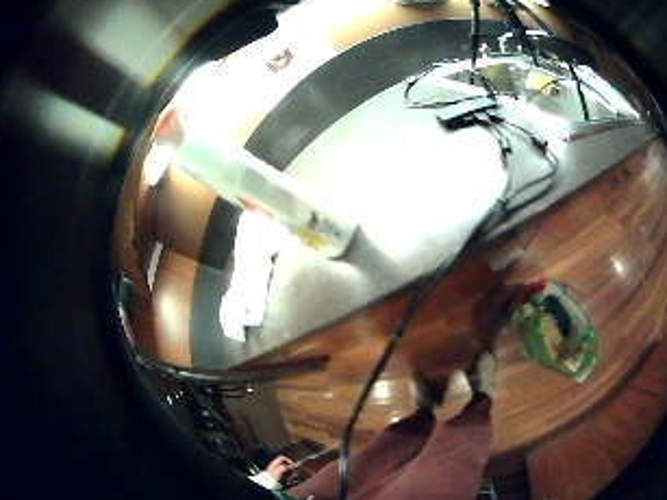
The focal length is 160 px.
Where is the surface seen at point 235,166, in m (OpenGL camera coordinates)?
(-0.078, 0.063, -0.110)

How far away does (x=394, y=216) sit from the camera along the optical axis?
165 millimetres

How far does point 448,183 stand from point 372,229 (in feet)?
0.315

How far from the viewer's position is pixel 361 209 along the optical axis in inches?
8.07

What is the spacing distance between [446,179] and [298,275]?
0.757 feet

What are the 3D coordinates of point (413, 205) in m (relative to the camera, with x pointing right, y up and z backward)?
(0.081, 0.047, -0.153)

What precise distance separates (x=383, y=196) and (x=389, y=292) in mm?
115

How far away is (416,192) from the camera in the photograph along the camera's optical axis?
156mm

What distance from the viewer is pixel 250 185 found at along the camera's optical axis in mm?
127

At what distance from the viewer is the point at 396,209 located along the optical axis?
16.6 cm

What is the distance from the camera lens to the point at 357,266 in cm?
17.6

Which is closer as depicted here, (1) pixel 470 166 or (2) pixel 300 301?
(1) pixel 470 166

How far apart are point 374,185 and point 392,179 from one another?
26mm

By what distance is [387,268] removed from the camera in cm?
14.8

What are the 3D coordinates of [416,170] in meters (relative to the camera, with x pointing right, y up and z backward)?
(0.093, 0.096, -0.166)

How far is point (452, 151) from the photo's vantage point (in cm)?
13.8

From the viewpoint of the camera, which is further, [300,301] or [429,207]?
[300,301]

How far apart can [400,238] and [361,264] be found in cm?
5.0

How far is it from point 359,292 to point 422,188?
0.130m

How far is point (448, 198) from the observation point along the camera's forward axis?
127 mm

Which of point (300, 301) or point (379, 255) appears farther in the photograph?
point (300, 301)
